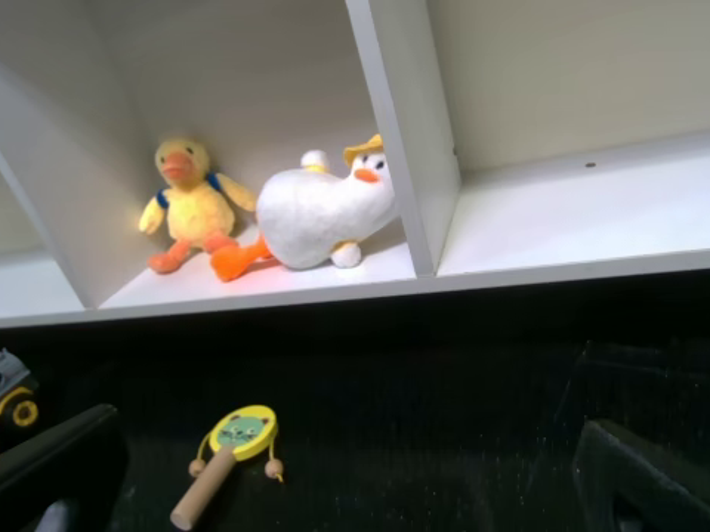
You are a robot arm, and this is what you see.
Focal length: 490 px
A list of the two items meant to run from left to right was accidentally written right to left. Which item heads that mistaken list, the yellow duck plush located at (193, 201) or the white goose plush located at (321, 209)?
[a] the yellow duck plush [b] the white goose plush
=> b
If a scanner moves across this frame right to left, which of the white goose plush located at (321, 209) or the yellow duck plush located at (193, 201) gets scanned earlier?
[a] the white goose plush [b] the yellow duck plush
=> a
